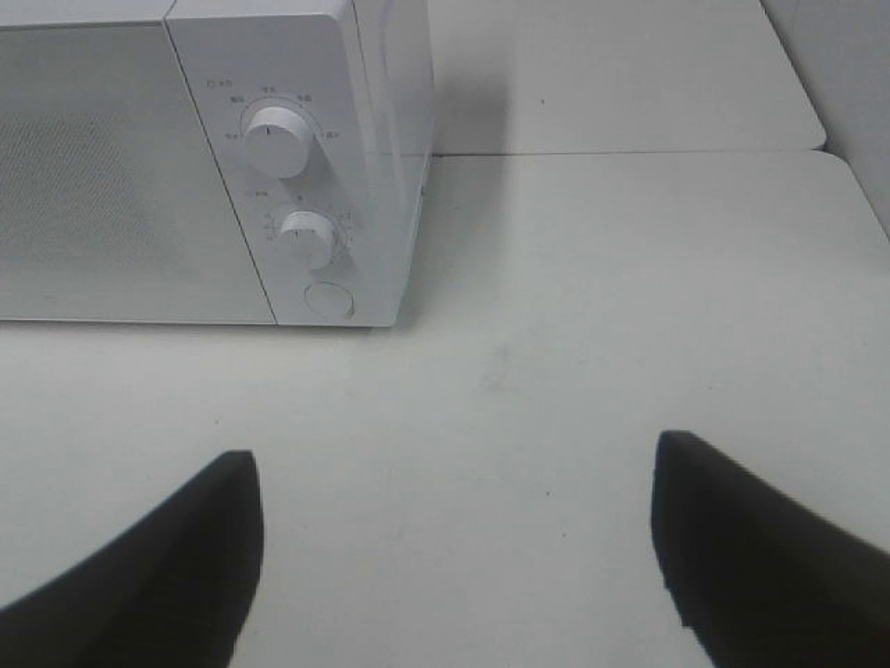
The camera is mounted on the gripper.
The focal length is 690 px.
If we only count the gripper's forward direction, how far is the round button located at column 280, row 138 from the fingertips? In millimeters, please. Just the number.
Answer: 295
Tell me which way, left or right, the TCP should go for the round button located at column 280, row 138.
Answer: left
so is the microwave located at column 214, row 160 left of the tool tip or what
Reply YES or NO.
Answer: YES
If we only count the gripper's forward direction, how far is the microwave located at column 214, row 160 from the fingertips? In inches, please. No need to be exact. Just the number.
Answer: 13
